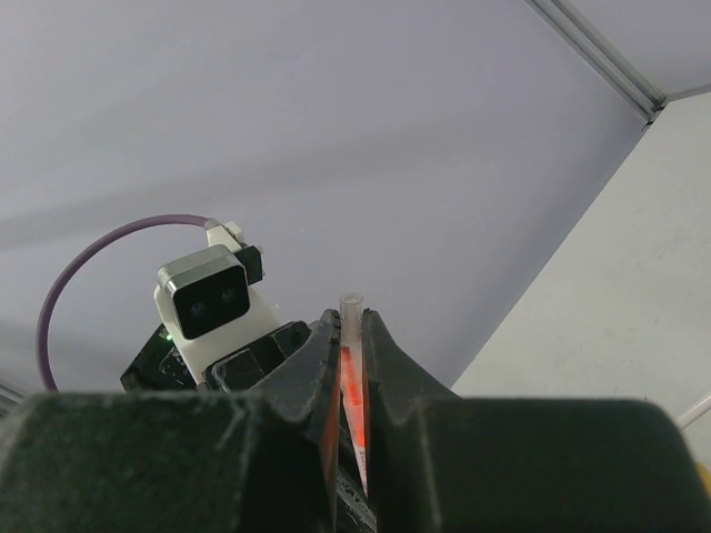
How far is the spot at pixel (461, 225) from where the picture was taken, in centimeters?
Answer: 74.7cm
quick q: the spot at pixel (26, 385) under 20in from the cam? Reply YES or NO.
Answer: NO
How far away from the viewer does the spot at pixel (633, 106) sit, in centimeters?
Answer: 74.9cm
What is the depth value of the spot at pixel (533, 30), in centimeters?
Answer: 70.2cm
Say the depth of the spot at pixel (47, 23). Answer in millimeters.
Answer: 599mm
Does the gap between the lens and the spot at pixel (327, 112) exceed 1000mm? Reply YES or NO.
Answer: NO
